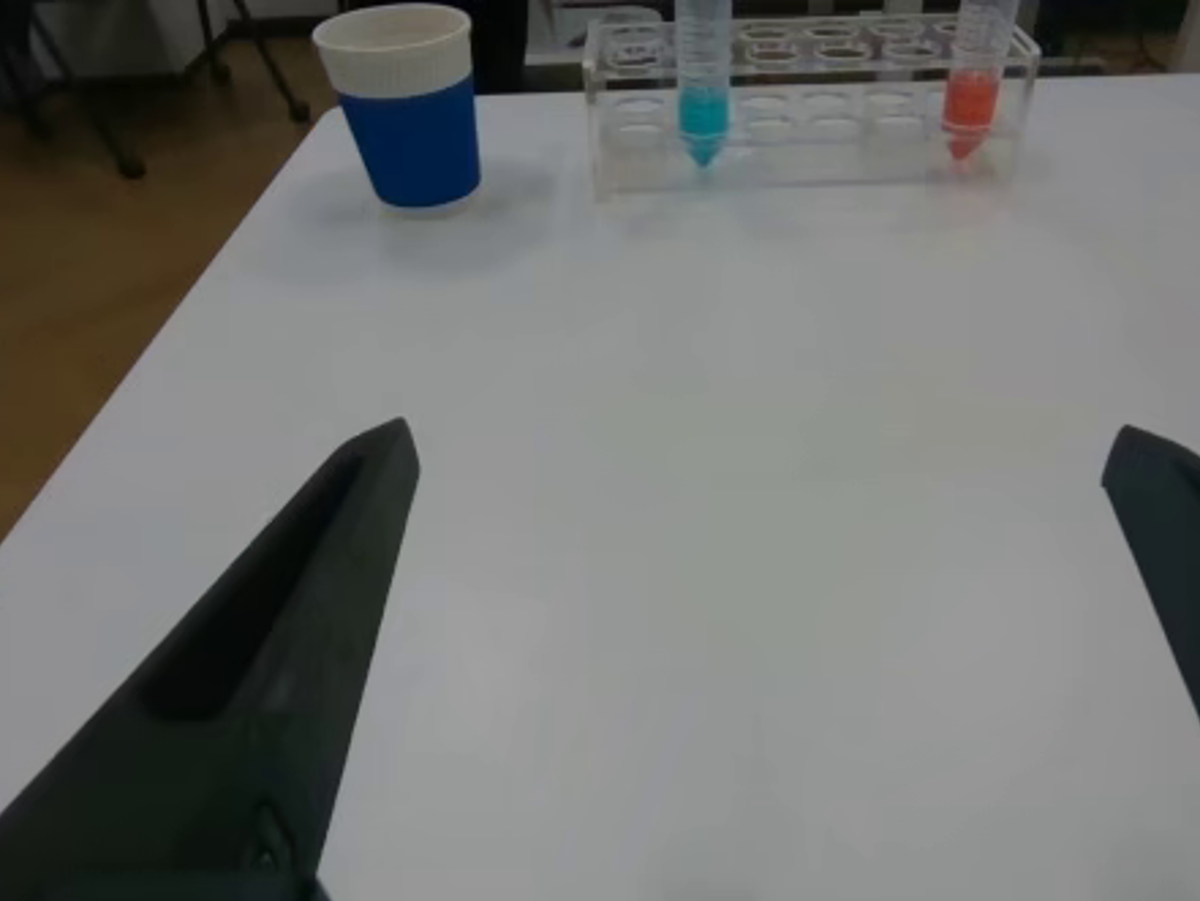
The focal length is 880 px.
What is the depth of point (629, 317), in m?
0.407
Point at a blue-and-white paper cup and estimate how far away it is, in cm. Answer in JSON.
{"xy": [395, 50], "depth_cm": 41.0}
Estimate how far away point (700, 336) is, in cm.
39.5
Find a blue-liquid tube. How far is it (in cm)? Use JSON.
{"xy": [711, 112], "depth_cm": 47.1}
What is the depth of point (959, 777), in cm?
24.0
